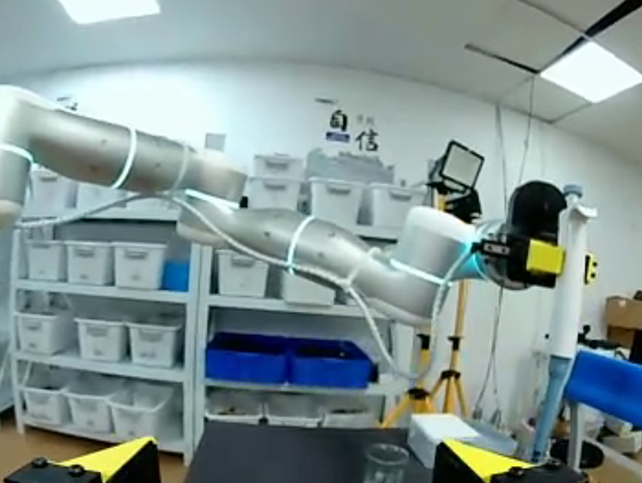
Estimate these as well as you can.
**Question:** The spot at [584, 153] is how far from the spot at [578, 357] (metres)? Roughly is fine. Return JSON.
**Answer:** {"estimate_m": 3.4}

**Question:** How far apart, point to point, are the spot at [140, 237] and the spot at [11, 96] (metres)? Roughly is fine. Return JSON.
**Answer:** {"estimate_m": 2.1}

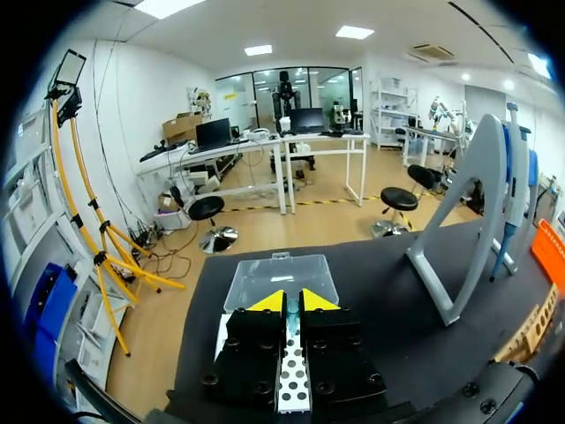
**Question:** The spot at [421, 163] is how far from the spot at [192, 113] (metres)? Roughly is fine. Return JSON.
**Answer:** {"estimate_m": 4.3}

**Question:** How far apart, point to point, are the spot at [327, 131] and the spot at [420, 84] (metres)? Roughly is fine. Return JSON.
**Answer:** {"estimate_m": 4.2}

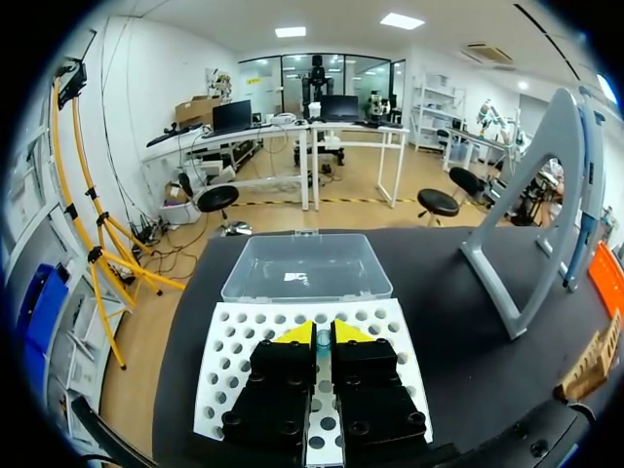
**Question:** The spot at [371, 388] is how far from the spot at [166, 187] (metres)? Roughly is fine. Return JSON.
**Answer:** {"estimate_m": 2.1}

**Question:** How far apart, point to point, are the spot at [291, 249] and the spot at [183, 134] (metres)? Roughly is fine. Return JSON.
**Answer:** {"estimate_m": 1.7}

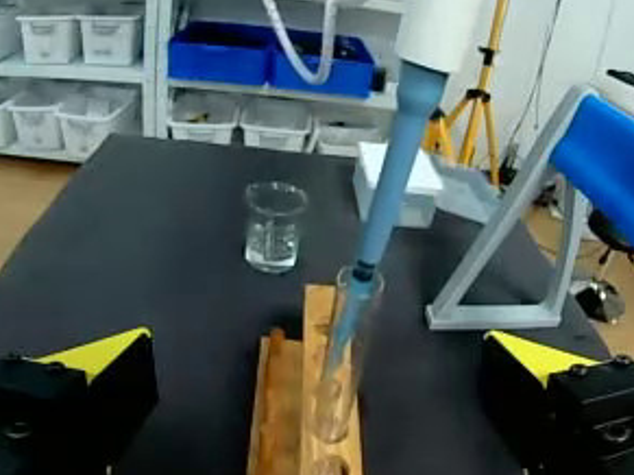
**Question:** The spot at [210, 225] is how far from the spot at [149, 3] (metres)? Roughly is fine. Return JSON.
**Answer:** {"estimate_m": 1.5}

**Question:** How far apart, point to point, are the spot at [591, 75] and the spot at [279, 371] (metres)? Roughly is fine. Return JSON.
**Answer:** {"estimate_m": 2.8}

